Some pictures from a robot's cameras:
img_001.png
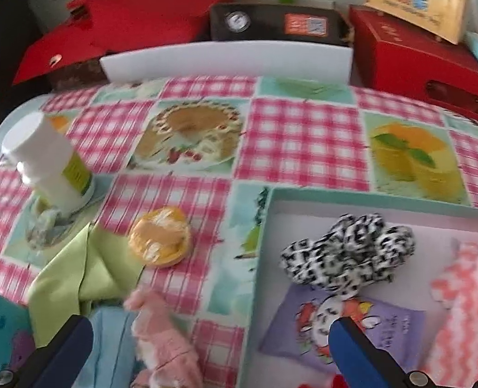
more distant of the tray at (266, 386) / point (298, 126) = point (298, 126)
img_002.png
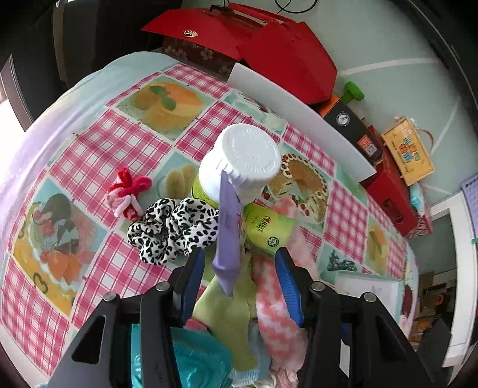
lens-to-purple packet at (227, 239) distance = 3.7 in
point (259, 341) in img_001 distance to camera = 6.5 in
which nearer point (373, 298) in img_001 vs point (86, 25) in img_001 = point (373, 298) in img_001
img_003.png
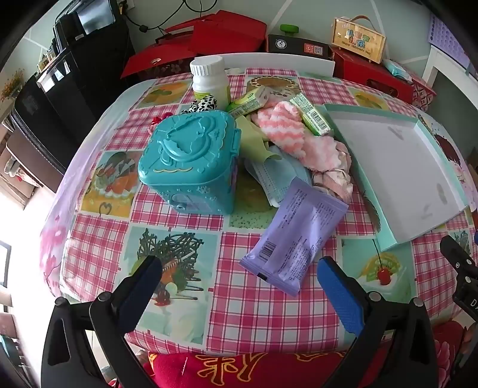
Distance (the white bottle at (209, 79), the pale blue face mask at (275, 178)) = 6.8 in
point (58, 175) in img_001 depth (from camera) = 8.4 in
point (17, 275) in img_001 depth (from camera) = 8.4 in
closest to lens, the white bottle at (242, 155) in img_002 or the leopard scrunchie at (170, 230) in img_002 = the white bottle
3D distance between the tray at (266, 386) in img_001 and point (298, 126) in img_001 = 9.5 in
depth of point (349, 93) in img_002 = 16.9 in
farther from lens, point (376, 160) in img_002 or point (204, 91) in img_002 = point (376, 160) in img_002
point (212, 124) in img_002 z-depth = 9.7 in
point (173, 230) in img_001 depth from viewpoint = 8.2 in
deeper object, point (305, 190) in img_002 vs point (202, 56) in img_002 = point (202, 56) in img_002
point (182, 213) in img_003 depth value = 8.2 in
